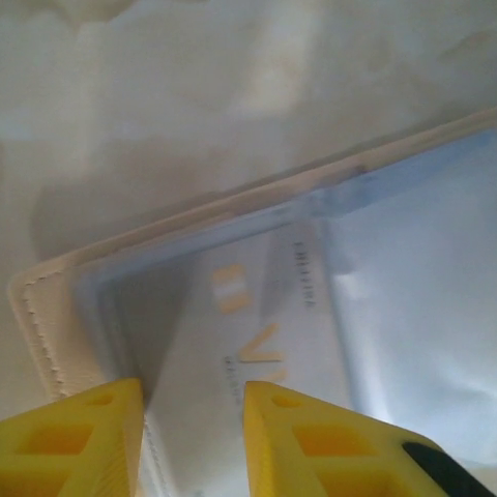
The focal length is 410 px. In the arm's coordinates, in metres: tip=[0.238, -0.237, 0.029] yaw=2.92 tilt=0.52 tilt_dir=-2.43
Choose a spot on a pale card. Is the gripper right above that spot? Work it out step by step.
Pale card: at (259, 331)
Going straight down, the gripper lands at: (178, 383)
Offset right in the image ≈ 0.022 m
Offset up in the image ≈ 0.012 m
Image right, in the arm's axes = (cos(yaw), sin(yaw)) = (cos(2.92), sin(2.92)) = (-0.976, 0.220)
Image up, in the arm's axes = (-sin(yaw), cos(yaw)) = (-0.220, -0.976)
Move = offset right * image right + offset up * image up = 0.022 * (-0.976, 0.220) + 0.012 * (-0.220, -0.976) = (-0.024, -0.007) m
Goal = tip + move = (0.238, -0.237) + (-0.024, -0.007) = (0.214, -0.244) m
Length of the move = sqrt((-0.024)^2 + (-0.007)^2) = 0.025 m
Lined up (within 0.02 m)? 0.025 >= 0.02, so no
